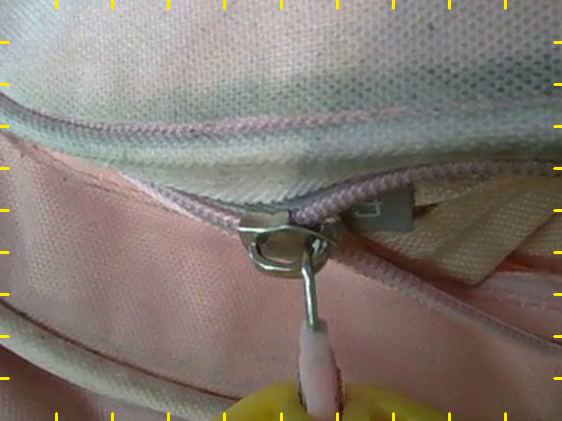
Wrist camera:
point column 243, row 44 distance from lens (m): 0.085
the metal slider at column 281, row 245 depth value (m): 0.099
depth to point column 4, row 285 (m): 0.121
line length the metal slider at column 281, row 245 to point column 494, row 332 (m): 0.040
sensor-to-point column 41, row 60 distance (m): 0.102
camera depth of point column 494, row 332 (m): 0.108
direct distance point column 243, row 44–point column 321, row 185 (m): 0.022
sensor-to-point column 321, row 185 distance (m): 0.090
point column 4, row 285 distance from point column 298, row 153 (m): 0.068
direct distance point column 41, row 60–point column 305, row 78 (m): 0.046
